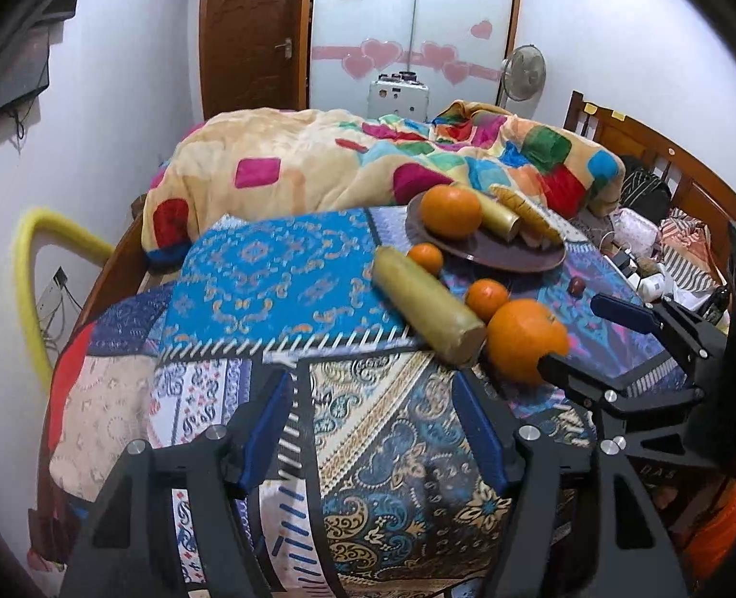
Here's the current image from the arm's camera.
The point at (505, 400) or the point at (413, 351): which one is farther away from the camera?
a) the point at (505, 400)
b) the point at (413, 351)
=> b
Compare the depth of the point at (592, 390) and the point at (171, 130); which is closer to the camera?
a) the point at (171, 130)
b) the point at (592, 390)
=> b
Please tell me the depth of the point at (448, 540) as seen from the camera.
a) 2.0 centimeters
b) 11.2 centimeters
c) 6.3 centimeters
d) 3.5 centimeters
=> b
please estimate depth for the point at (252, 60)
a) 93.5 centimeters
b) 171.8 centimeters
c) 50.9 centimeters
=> b
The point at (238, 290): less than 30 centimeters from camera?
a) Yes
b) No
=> a
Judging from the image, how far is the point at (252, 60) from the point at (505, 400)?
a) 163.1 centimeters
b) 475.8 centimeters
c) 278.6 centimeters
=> c
